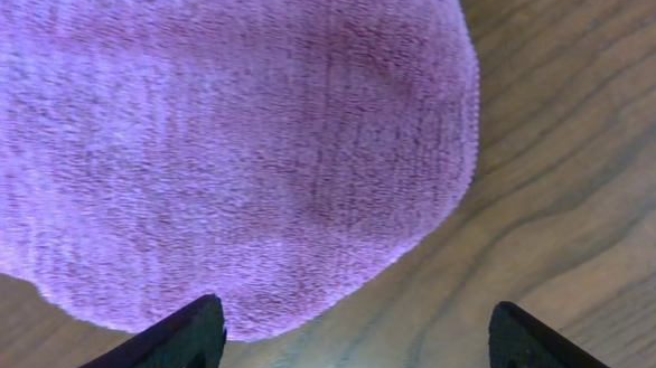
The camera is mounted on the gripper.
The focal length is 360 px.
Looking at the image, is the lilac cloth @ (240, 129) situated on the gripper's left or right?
left

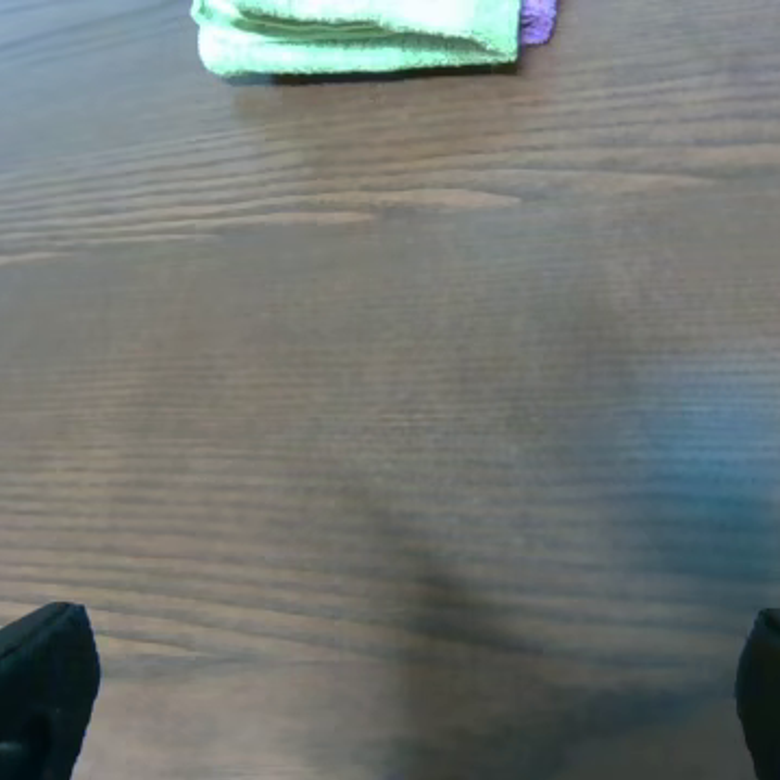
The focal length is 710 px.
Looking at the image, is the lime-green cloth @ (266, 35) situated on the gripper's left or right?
left

